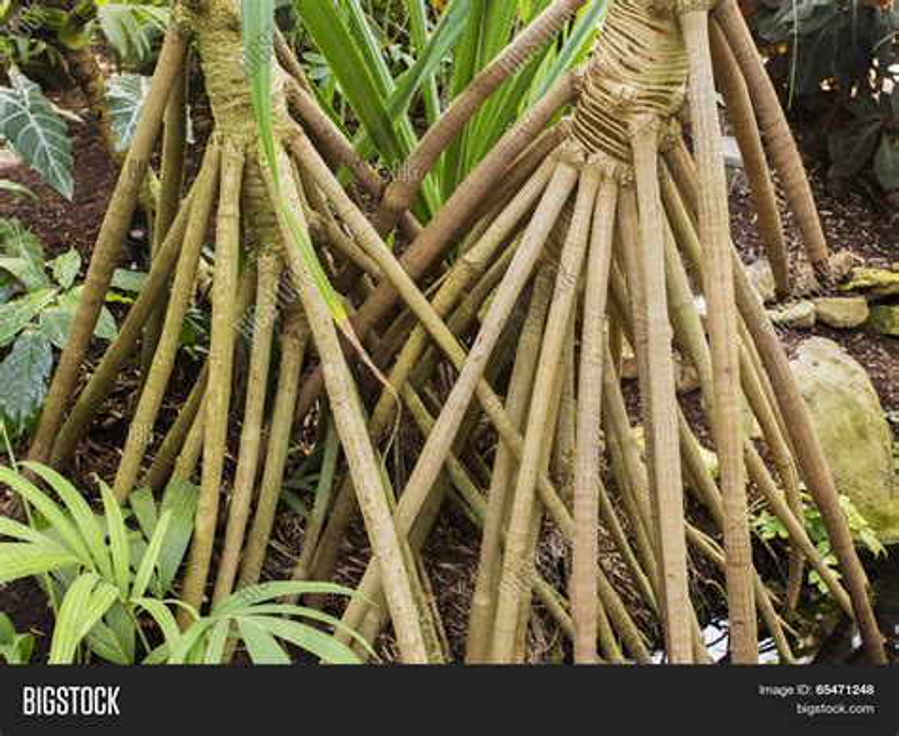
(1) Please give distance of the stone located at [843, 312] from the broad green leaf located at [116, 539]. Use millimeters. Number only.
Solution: 2241
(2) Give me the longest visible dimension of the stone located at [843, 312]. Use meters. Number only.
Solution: 0.119
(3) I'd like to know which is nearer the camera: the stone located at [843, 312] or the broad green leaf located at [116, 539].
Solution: broad green leaf
